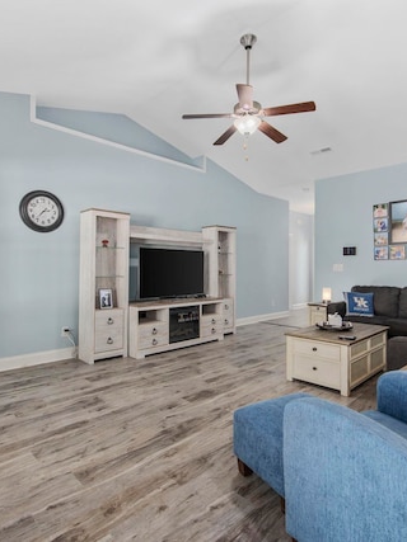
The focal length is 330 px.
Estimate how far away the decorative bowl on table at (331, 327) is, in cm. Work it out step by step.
Edges: (315, 326), (353, 326)
Real span ≈ 38.5 cm
Span in the image = 353 − 315 = 38 px
Distance from the camera = focal length × real span ÷ span in the image = 330 × 38.5 ÷ 38 = 334.3 cm
